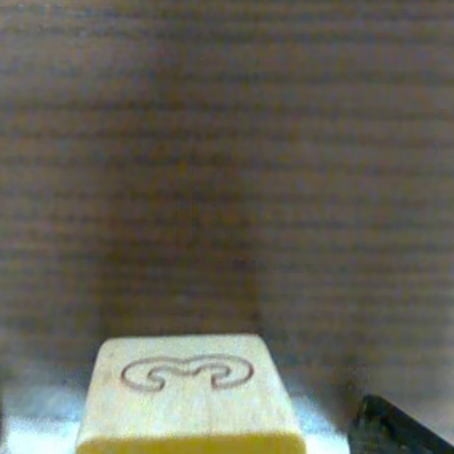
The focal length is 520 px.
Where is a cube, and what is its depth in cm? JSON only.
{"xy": [191, 450], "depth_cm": 6.5}
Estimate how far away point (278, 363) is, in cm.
9.4
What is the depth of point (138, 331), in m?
0.093
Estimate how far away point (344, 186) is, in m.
0.087
